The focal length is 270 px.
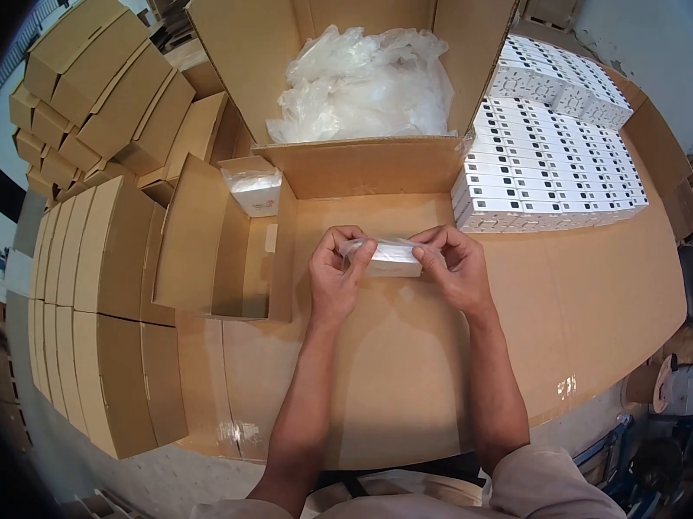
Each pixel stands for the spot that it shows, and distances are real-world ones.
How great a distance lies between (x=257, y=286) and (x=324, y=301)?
0.534ft

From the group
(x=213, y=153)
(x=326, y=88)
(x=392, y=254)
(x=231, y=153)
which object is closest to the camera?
(x=392, y=254)

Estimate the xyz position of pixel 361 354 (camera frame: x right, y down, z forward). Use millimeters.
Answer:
(20, 141, 380)

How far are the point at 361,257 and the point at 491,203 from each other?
0.209m

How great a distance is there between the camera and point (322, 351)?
323mm

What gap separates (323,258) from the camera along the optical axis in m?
0.323

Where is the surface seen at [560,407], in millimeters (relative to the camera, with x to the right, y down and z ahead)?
(374, 281, 307)

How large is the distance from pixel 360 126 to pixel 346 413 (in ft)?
1.485

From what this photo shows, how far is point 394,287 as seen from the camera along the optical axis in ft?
1.316

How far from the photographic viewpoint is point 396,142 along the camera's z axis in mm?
310

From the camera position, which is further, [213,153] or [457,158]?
[213,153]

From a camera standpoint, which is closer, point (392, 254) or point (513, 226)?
point (392, 254)

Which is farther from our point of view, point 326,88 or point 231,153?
point 231,153

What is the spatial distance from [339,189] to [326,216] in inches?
1.97

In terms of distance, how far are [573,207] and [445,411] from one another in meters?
0.401

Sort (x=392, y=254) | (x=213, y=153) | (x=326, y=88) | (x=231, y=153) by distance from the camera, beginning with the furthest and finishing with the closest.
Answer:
(x=231, y=153) > (x=213, y=153) > (x=326, y=88) > (x=392, y=254)

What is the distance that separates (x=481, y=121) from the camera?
383mm

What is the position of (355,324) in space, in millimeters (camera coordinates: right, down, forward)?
(13, 97, 389)

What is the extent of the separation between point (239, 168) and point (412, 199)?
0.289m

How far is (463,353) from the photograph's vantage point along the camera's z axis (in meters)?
0.361

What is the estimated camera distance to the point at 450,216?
16.78 inches

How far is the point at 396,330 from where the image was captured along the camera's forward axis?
385 millimetres

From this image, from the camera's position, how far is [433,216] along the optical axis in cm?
43.2
